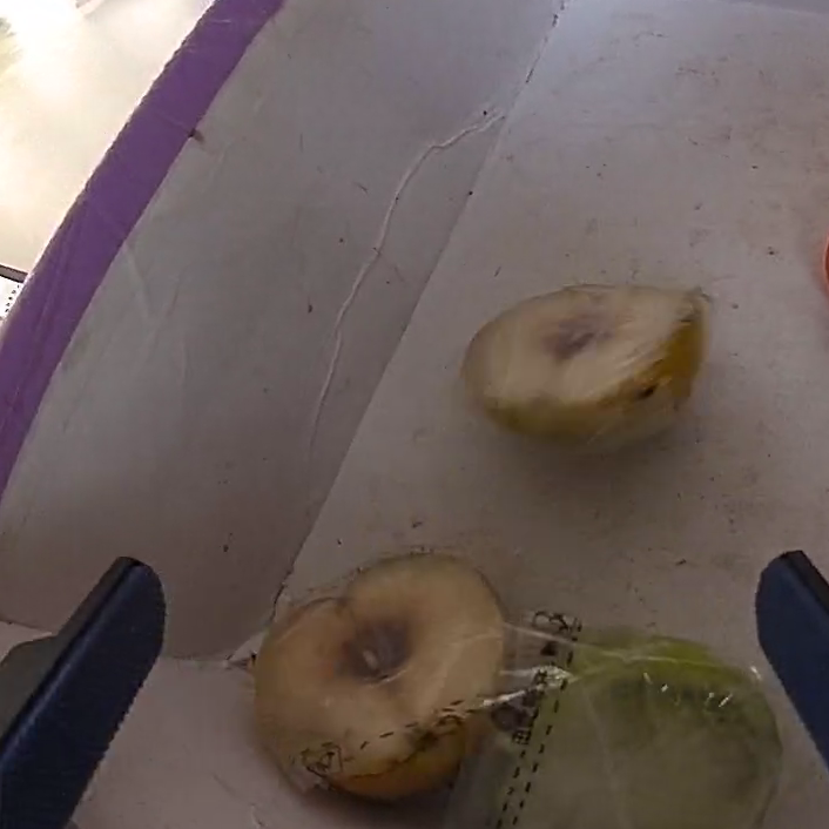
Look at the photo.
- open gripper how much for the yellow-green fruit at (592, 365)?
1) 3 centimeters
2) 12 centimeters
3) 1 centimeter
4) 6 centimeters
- 4)
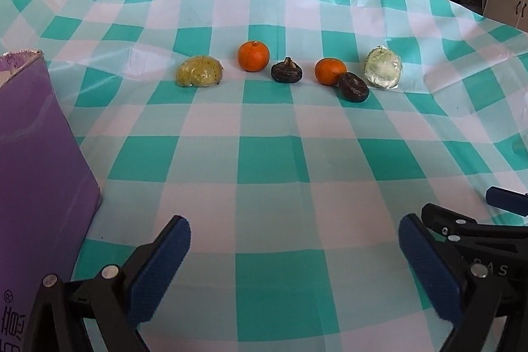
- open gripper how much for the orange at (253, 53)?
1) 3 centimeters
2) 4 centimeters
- 2)
